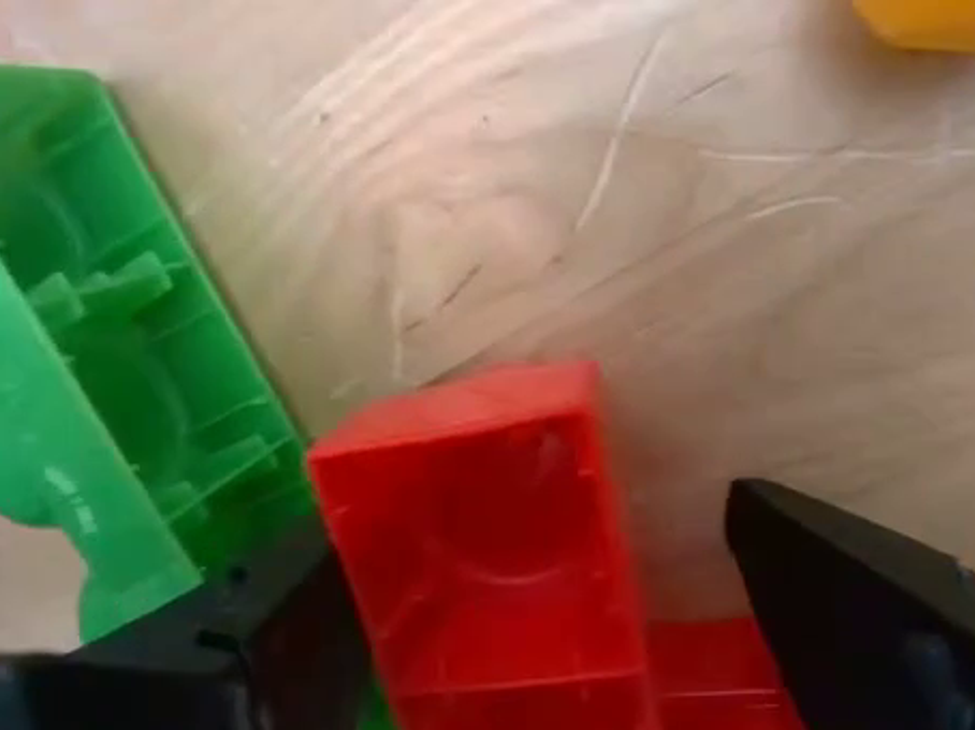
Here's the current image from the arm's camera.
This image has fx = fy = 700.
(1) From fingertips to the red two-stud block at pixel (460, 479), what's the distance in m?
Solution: 0.034
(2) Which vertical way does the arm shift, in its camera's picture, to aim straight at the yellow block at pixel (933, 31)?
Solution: up
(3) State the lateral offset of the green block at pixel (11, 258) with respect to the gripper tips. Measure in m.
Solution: 0.075 to the left
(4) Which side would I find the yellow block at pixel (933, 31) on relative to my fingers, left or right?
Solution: right
